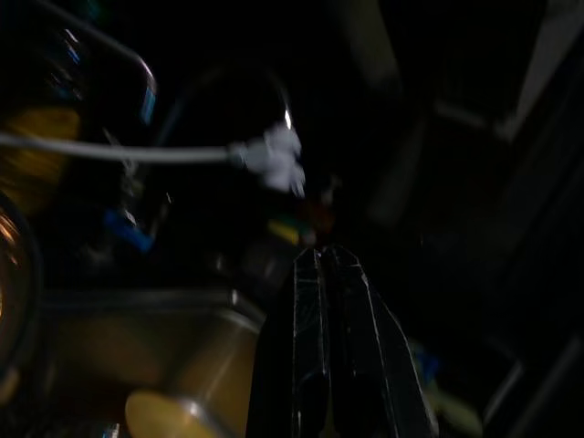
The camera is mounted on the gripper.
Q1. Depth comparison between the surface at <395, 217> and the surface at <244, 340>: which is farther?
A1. The surface at <395, 217>

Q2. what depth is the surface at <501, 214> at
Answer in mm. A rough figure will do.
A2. 813 mm

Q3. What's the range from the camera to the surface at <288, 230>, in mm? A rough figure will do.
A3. 770 mm

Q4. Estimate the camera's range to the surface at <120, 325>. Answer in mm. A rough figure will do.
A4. 452 mm

